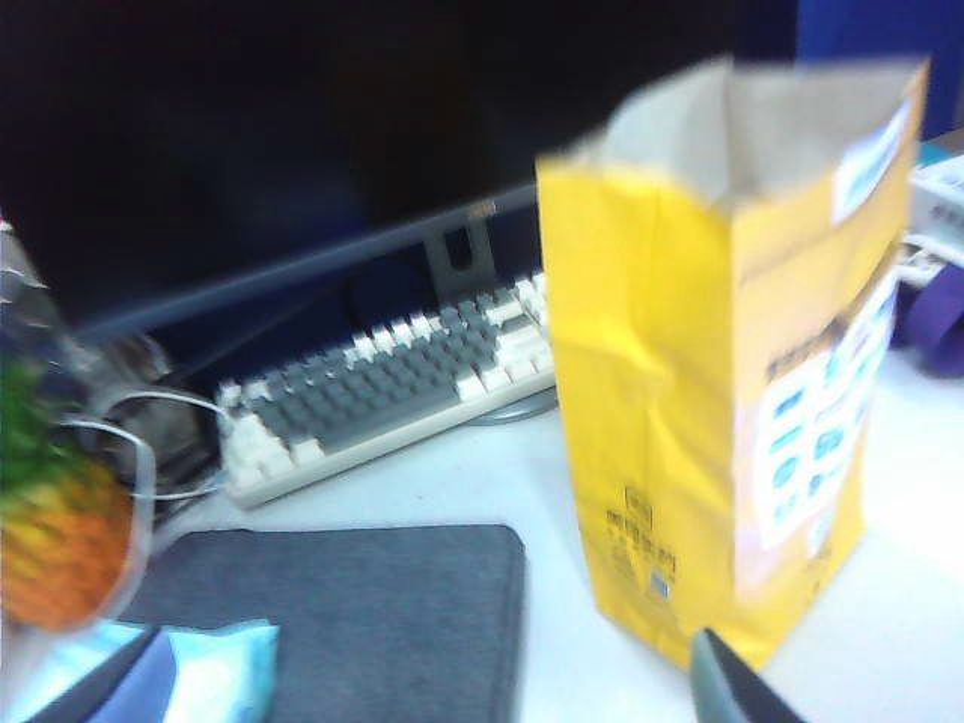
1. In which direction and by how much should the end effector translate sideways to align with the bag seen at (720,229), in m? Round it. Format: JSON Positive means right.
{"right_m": 0.08}
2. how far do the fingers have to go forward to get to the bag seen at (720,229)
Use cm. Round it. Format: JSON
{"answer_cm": 14}
